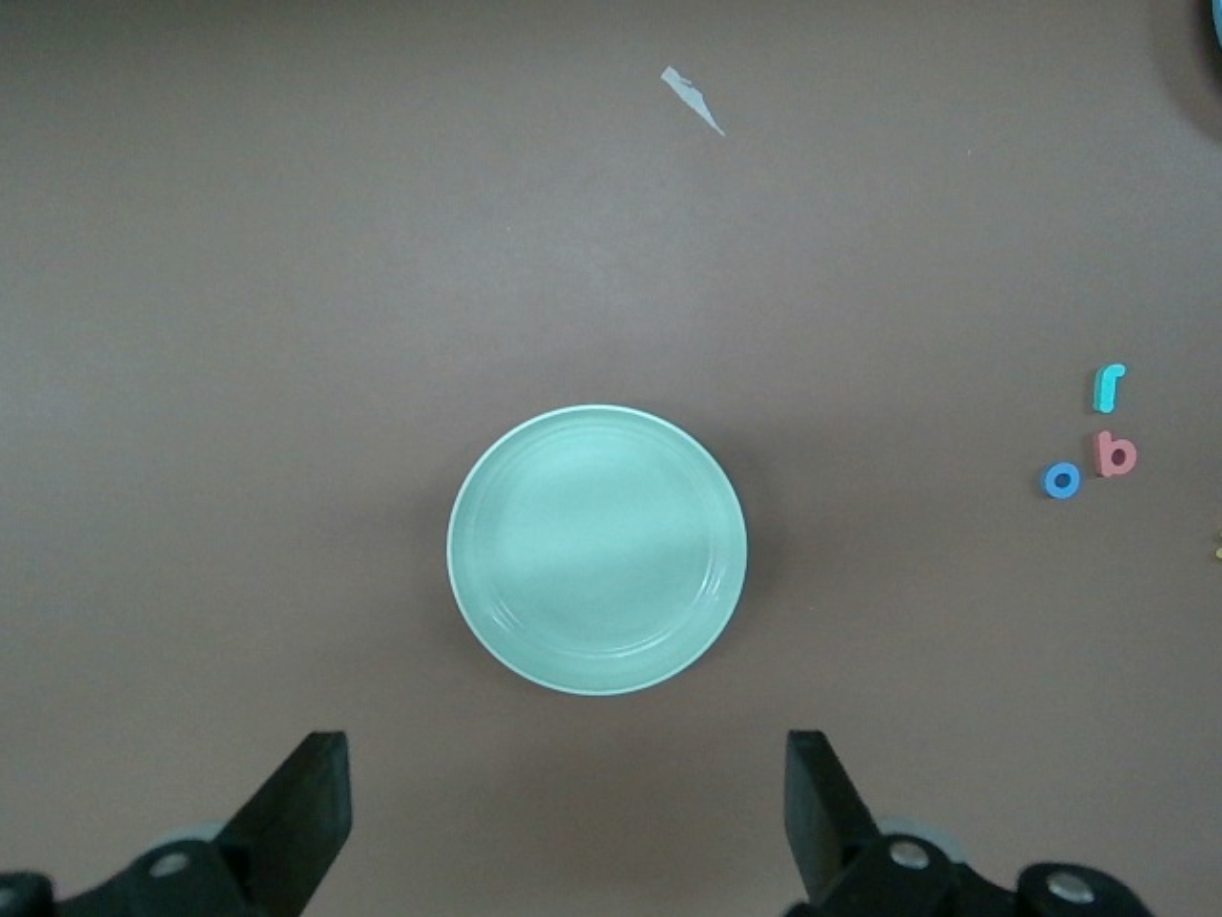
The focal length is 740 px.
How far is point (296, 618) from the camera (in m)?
0.52
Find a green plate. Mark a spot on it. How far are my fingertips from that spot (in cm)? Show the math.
Where the fingertips would meet: at (570, 746), depth: about 16.4 cm
Green plate: at (596, 554), depth: about 51.0 cm
Ahead = object depth - fingertip depth = 51.0 - 16.4 = 34.6 cm
Right of the fingertips: about -0.4 cm
Down from the fingertips: about -0.2 cm
Total distance = sqrt(ahead^2 + right^2 + down^2) = sqrt(34.6^2 + (-0.4)^2 + (-0.2)^2) = 34.6 cm
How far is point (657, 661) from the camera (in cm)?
50.8
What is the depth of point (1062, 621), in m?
0.53
